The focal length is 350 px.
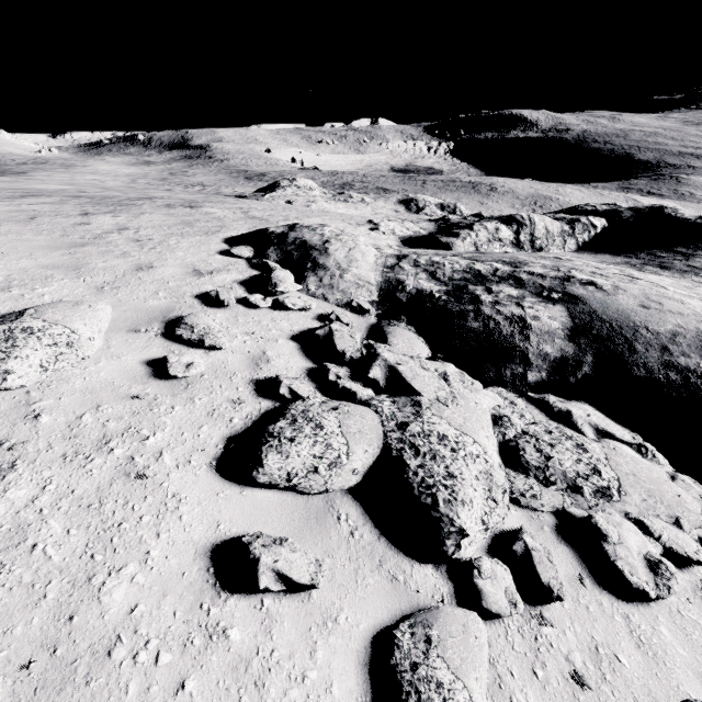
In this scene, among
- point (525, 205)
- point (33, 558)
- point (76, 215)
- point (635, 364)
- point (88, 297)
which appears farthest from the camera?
point (525, 205)

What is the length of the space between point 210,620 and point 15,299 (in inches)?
227

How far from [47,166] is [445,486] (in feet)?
322

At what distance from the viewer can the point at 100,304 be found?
17.6ft

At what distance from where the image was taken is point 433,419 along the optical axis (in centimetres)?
468

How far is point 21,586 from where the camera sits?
2.46 m

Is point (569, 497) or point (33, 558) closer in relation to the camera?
point (33, 558)

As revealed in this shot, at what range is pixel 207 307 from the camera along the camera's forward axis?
666cm

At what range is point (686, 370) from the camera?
638 centimetres

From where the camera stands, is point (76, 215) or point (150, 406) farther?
point (76, 215)

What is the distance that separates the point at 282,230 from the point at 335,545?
9.22 metres

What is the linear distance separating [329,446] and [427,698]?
217 cm

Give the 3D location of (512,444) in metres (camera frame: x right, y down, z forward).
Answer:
(2.26, 1.31, 4.90)

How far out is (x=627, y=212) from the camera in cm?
2183

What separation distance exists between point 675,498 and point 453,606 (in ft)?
13.1

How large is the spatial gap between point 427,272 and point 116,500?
27.8 ft

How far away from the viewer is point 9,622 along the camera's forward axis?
7.49 feet

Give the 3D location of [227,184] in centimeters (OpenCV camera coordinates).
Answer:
(-2001, -2694, 5691)

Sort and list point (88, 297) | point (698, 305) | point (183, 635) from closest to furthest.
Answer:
1. point (183, 635)
2. point (88, 297)
3. point (698, 305)

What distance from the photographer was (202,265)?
8.43 m

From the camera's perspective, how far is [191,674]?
2.29 metres

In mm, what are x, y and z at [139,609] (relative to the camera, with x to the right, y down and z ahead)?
(-1510, 1847, 2510)

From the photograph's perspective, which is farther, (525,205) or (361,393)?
(525,205)
